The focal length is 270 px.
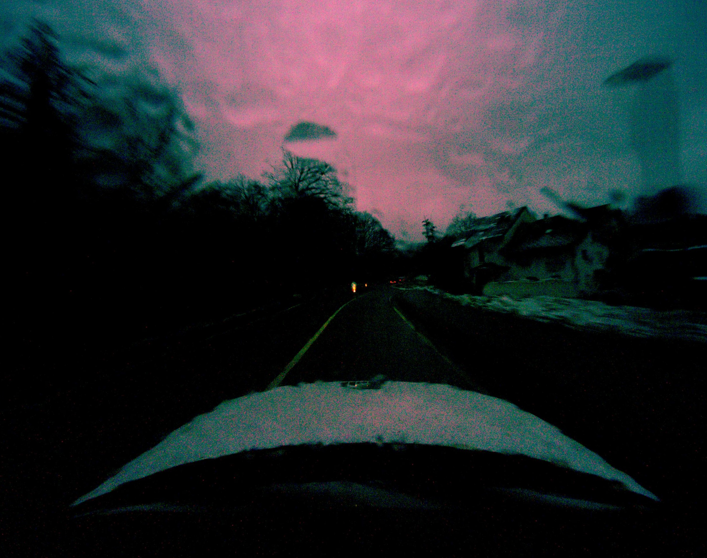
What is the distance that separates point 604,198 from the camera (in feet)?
16.4

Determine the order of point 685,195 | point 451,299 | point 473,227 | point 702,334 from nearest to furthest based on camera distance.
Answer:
point 685,195 < point 702,334 < point 451,299 < point 473,227

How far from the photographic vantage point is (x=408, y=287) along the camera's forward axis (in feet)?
165

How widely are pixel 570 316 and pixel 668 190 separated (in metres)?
4.95

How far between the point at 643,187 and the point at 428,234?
183 ft

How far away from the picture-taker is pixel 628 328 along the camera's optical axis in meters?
6.37

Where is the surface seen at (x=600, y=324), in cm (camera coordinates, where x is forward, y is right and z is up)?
(726, 689, -123)

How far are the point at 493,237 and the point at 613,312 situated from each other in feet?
94.1

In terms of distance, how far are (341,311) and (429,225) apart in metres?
49.0

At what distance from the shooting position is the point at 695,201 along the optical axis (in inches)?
173

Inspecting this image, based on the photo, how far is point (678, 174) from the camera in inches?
176

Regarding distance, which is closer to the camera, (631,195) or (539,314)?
(631,195)

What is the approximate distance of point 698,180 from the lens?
14.3 feet

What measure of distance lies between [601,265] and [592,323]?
31450mm

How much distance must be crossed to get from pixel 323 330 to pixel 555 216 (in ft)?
122

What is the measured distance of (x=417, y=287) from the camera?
44913mm

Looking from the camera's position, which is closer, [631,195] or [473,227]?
[631,195]

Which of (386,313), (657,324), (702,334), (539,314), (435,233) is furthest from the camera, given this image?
(435,233)

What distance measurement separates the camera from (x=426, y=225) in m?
57.7

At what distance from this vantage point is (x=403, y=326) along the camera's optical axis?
847cm

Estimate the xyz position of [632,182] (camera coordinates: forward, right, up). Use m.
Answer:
(4.72, 5.10, 1.73)

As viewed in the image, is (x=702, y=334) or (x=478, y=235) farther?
(x=478, y=235)

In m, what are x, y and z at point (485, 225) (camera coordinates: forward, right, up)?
(38.65, 19.68, 7.72)
